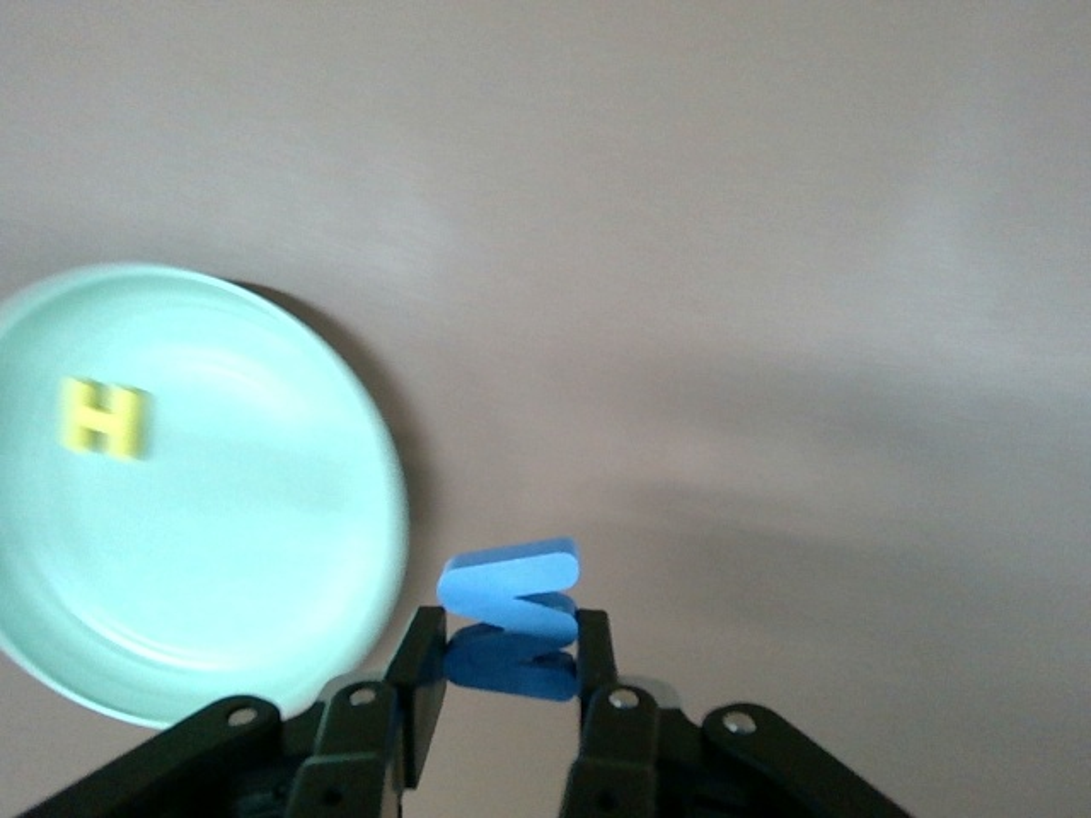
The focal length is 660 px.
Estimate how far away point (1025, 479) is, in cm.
27.8
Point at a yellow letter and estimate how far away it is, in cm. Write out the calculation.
Pixel: (120, 425)
Endpoints: (62, 412), (141, 425)
Size in the image = √((141 − 62)² + (425 − 412)²) = 80 px
Physical size ≈ 3.2 cm
Depth = focal length × physical size ÷ size in the image = 660 × 3.2 ÷ 80 = 26.4 cm
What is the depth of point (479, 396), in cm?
28.4
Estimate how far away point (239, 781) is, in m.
0.103
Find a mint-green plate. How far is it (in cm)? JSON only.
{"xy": [202, 541], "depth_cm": 29.5}
